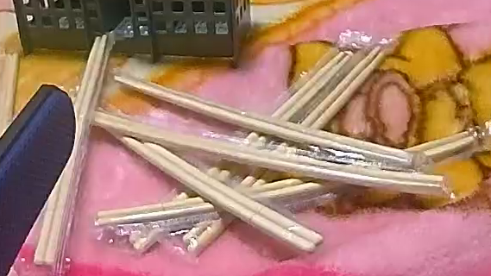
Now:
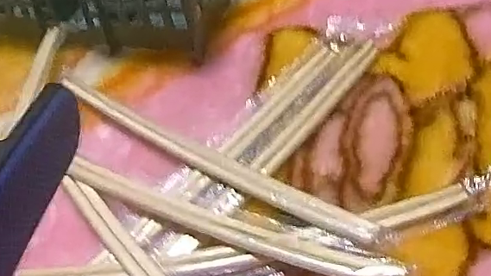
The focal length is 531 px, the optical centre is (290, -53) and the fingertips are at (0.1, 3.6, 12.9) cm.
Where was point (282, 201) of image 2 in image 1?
[335, 144]
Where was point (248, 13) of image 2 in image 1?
[269, 33]
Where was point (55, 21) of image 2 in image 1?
[103, 31]
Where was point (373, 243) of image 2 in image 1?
[413, 165]
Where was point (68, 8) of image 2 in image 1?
[116, 19]
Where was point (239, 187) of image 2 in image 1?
[295, 140]
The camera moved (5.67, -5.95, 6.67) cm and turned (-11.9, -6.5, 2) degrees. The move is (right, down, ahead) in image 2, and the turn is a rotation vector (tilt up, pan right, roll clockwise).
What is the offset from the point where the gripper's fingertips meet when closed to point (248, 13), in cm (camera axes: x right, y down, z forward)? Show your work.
Same point in image 1: (269, 33)
Lens distortion: small
With the camera's turn undone = (269, 33) rotated by (11.9, 6.5, -2) degrees = (330, -78)
Shift in y = -78 − 13 = -91 px
Pixels from centre = -78 − (-53) = -25 px
Depth = (focal length × move down − pixels from centre × move ahead) / shift = (531 × (-5.95) − (-25) × 6.67) / (-91) = (-3159.45 − (-166.75)) / (-91) = -2992.7 / (-91) = 32.9 cm
Right of the camera = (x − centre x) × depth / focal length = (248 − 290) × 32.9 / 531 = -2.6 cm
Down from the camera = (y − centre y) × depth / focal length = (13 − (-53)) × 32.9 / 531 = 4.1 cm
From the fingertips = (right, down, depth) − fingertips = (-2.6, 4.1, 32.9) − (0.1, 3.6, 12.9) = (-2.7, 0.5, 20.0) cm
Between the fingers? no
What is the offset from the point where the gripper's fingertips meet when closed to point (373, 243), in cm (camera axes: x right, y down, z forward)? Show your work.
Same point in image 1: (413, 165)
Lens distortion: too large to triangulate
Depth by eye ≈ 17.6 cm
Right of the camera ≈ 3.1 cm
Down from the camera ≈ 11.2 cm
From the fingertips = (right, down, depth) − fingertips = (3.1, 11.2, 17.6) − (0.1, 3.6, 12.9) = (3.0, 7.6, 4.7) cm
Between the fingers? no
